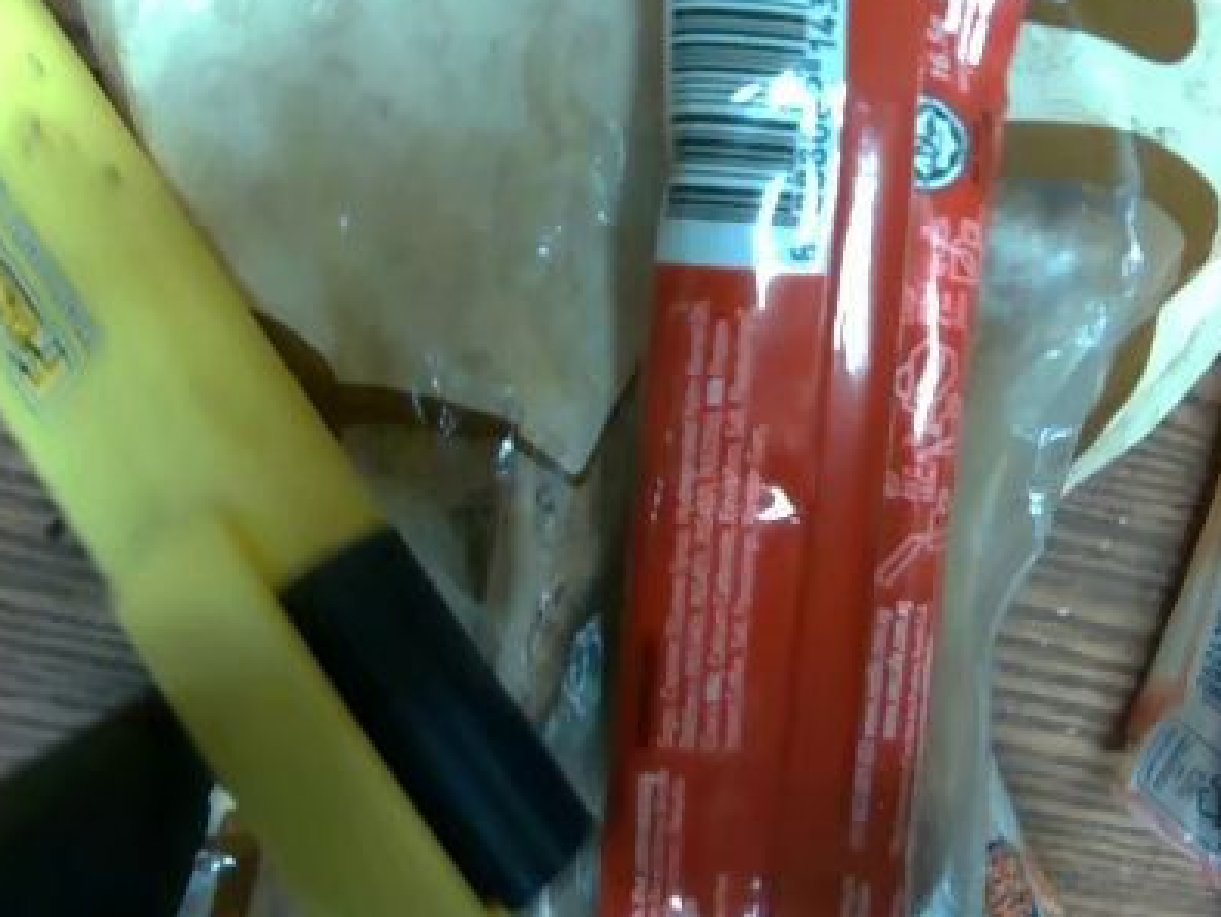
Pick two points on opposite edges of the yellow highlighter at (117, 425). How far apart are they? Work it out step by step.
True size ≈ 2.3 cm
Opposite edges: (41, 477), (260, 331)
Apparent size = √((260 − 41)² + (477 − 331)²) = 263 px
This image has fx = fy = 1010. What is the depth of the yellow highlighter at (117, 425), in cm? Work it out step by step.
Depth = focal length × true size ÷ apparent size = 1010 × 2.3 ÷ 263 = 8.8 cm
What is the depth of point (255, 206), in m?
0.097
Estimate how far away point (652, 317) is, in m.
0.087
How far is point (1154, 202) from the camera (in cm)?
9.2
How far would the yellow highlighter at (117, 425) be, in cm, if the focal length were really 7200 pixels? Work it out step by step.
Depth = focal length × true size ÷ apparent size = 7200 × 2.3 ÷ 263 = 63.0 cm
